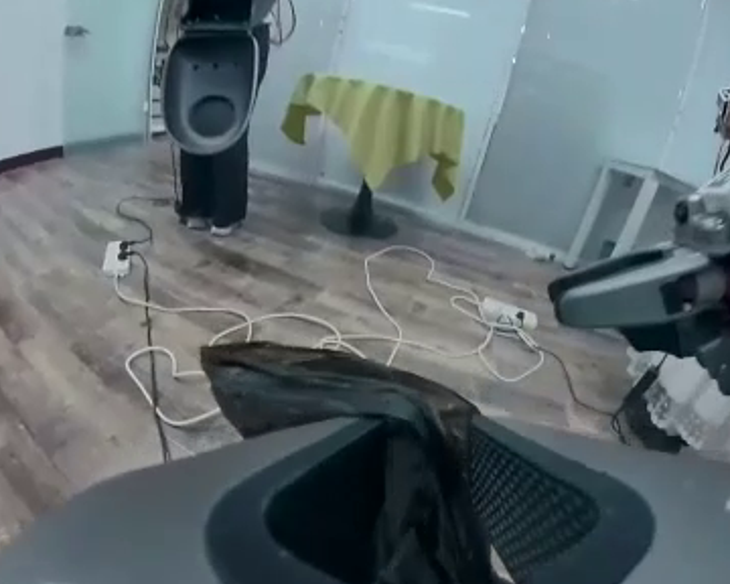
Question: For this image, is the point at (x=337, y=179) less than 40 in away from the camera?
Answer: No

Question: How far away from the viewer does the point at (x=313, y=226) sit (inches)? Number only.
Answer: 63.2

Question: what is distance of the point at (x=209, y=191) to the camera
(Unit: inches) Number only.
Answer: 51.2

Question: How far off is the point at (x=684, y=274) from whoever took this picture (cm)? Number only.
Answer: 11.9

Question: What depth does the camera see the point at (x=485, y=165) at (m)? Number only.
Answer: 1.748

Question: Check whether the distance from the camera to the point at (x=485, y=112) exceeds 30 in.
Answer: Yes

